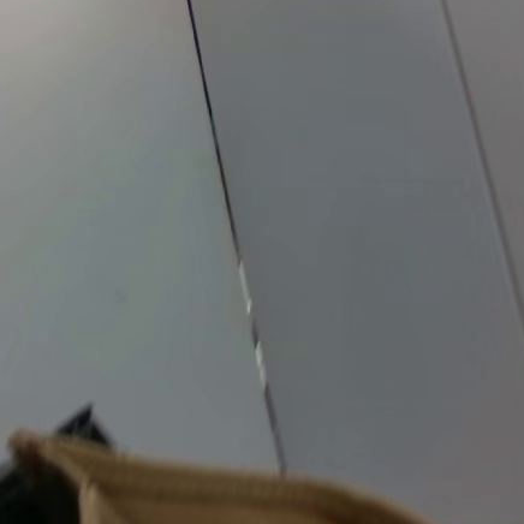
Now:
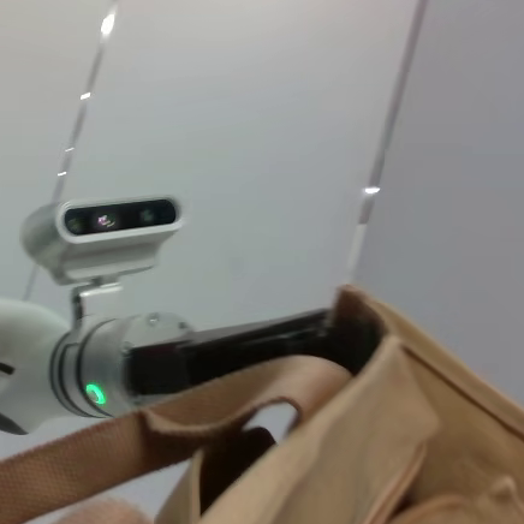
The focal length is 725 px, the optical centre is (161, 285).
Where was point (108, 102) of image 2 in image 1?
out of view
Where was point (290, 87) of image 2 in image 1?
[93, 105]
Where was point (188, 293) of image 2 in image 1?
[82, 350]
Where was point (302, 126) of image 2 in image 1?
[123, 137]
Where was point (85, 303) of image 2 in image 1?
out of view
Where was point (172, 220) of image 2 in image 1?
out of view
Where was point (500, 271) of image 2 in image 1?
[359, 200]
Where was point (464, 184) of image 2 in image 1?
[294, 128]
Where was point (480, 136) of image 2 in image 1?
[288, 76]
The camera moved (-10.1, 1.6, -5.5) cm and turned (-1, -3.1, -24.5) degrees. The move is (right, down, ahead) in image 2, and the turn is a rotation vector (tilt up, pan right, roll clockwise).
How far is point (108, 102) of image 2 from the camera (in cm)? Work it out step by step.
In image 1: out of view, so can't triangulate
Estimated depth ≈ 87.0 cm
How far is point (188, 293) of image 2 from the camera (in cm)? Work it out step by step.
In image 1: (82, 350)
Lens distortion: small
Without the rotation = (82, 350) rotated by (1, 3.1, 24.5) degrees = (103, 307)
Parallax in x = 103 - 188 = -85 px
Pixels from centre = 103 - 161 = -58 px
Depth = (focal length · move right - pixels from centre · move ahead) / parallax = (725 · (-10.1) - (-58) · (-5.5)) / (-85) = (-7322.5 - 319) / (-85) = -7641.5 / (-85) = 89.9 cm
